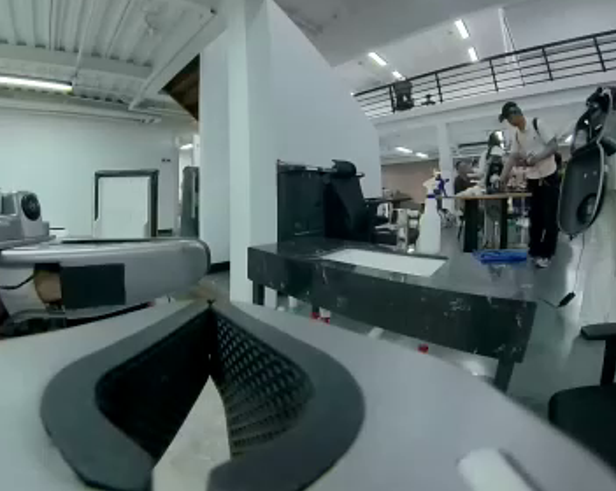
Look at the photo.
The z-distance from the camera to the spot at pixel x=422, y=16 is 201 in.
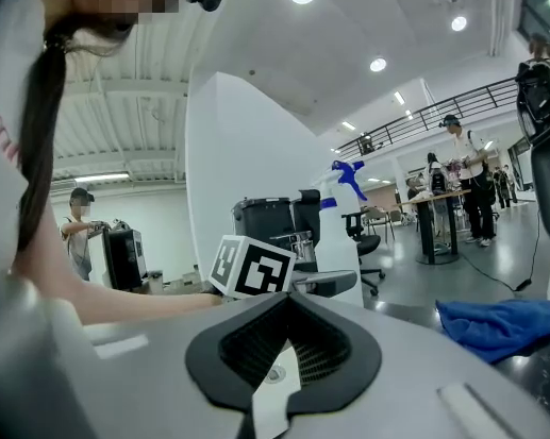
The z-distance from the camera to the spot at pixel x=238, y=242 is 7 in.
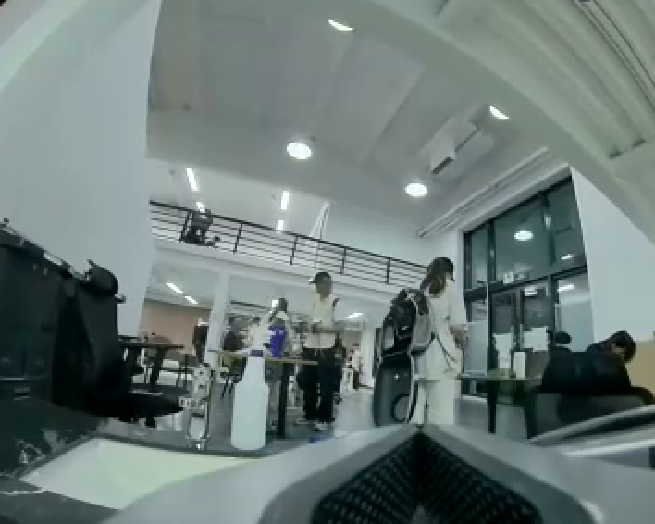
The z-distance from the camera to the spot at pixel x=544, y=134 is 56 in.
